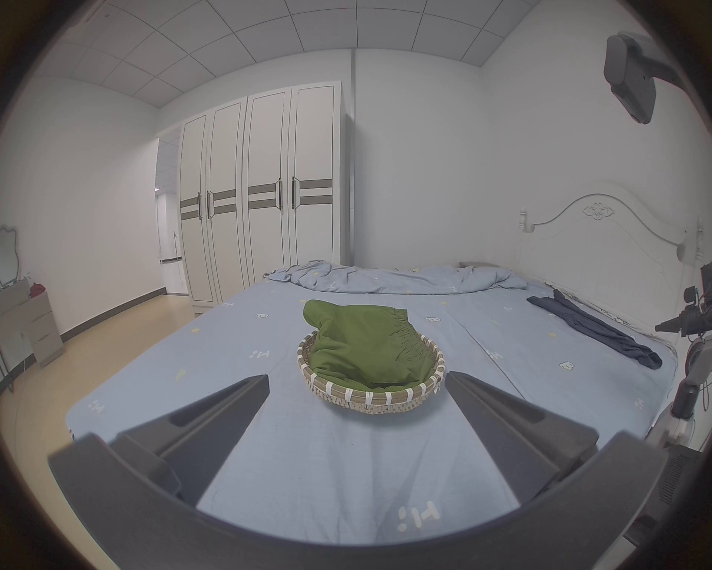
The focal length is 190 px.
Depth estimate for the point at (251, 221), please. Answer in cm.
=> 136.6 centimeters
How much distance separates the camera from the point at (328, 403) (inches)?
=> 12.1 inches
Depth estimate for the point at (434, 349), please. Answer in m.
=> 0.368 meters
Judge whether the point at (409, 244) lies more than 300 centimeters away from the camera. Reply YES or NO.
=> NO
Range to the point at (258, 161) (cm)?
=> 122.3 centimeters
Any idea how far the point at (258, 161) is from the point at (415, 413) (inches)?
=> 68.2 inches
